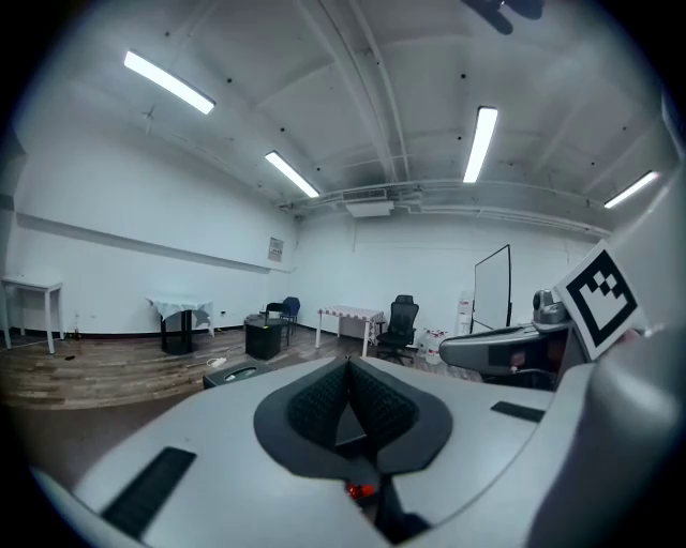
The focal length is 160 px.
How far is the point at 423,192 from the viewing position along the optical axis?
323.4cm

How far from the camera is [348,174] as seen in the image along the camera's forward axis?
10.625 feet

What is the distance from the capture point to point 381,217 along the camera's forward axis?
389.9 cm

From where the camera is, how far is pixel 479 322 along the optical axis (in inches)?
80.38

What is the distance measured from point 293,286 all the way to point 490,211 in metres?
5.15

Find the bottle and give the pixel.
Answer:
(359, 489)

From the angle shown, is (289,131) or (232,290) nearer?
(289,131)

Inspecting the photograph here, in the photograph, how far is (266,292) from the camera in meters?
3.97

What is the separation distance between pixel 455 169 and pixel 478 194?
0.92 m

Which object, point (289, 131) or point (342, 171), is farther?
point (342, 171)

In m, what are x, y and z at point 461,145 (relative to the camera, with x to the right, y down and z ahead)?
(2.035, -2.294, 2.023)

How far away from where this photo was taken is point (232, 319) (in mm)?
3126

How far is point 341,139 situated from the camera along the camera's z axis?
2313mm

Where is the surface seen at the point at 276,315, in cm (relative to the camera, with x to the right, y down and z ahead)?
(-175.4, 101.7, 384.9)

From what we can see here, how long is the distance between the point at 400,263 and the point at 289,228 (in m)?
3.24

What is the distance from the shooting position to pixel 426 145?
225.1cm

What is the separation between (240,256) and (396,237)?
3.59m
